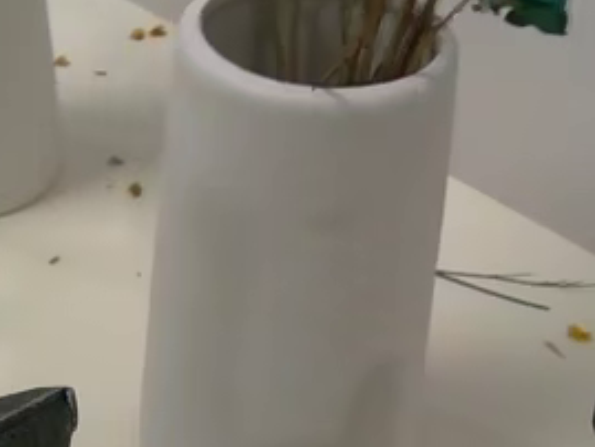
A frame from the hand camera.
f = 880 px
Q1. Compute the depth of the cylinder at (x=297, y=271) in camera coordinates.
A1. 0.18 meters

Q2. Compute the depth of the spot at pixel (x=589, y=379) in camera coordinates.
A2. 0.30 meters

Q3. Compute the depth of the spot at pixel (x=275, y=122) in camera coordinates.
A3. 0.16 meters

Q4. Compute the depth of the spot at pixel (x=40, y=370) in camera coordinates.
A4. 0.28 meters

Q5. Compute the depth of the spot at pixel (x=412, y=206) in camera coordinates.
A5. 0.18 meters

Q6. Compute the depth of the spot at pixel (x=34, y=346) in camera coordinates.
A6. 0.29 meters

